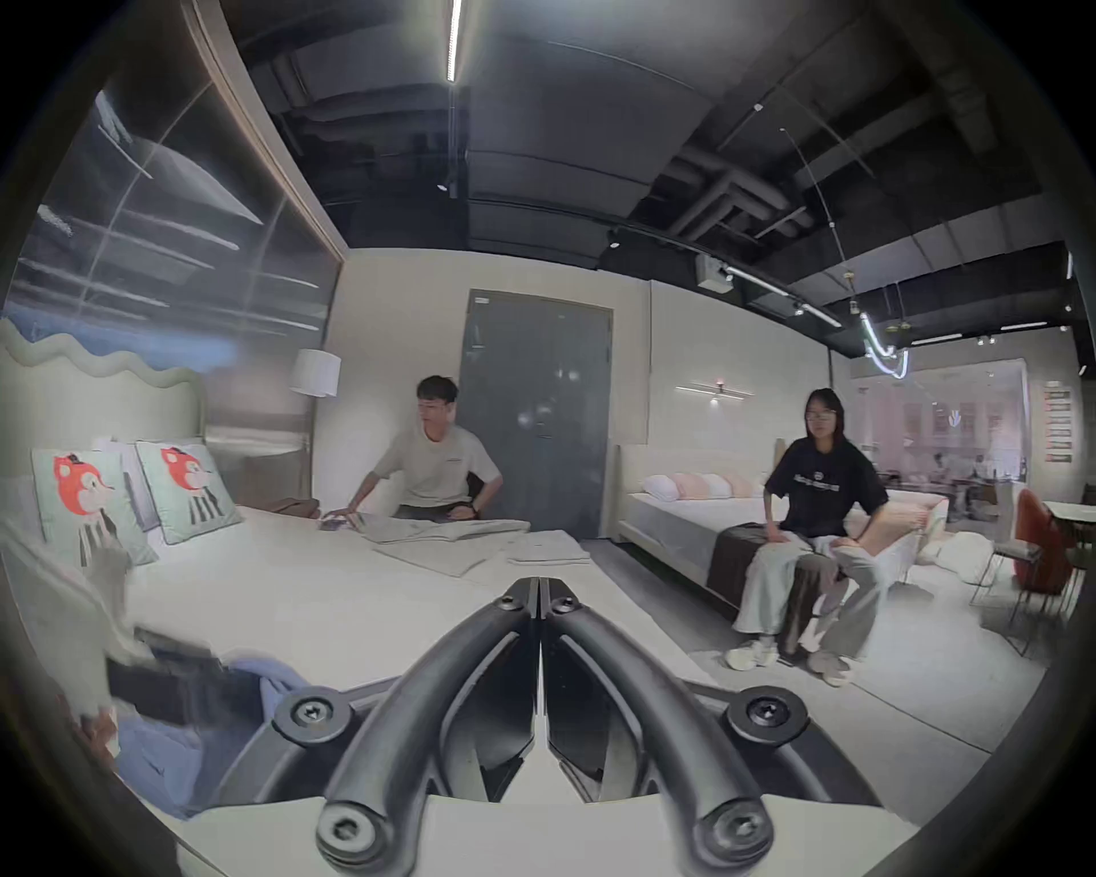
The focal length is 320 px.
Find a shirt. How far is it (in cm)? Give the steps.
Position in the image: (435, 470)
Endpoints: (406, 430), (462, 501)
Size in pixels = sqrt((462 - 406)**2 + (501 - 430)**2) = 90 px
Physical size ~ 48.8 cm
Depth = focal length * physical size / size in pixels = 320 * 48.8 / 90 = 173.5 cm
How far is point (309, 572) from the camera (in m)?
0.71
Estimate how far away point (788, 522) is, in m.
1.31
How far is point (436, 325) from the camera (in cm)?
278.4
